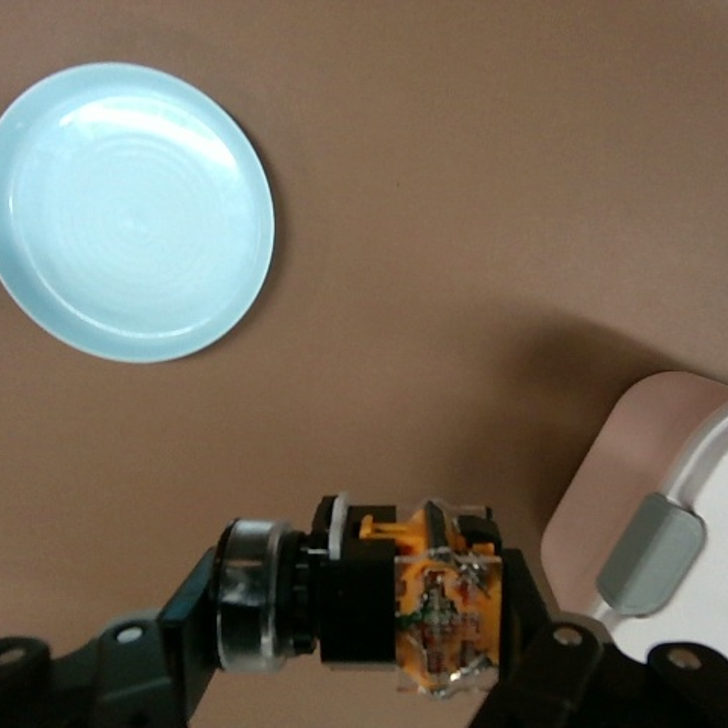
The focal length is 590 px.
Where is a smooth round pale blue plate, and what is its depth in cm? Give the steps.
Position in the image: (128, 210)
Opposite edges: (47, 329), (203, 95)
Span in pixels = √((203 - 47)² + (329 - 95)²) = 281 px
True span ≈ 18.6 cm
Distance = focal length × true span / span in pixels = 590 × 18.6 / 281 = 39.1 cm
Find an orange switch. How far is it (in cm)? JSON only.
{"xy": [411, 605], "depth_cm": 12.9}
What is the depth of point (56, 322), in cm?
39.2
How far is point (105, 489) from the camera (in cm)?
43.6
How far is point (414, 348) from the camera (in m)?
0.428
